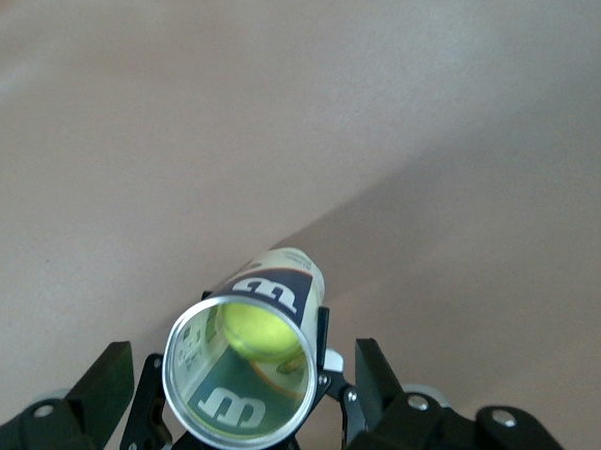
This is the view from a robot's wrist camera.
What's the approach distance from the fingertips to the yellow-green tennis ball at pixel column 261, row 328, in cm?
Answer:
3.7cm
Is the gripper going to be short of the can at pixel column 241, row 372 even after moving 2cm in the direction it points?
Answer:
yep
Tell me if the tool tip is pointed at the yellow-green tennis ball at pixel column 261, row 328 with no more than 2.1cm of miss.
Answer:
yep
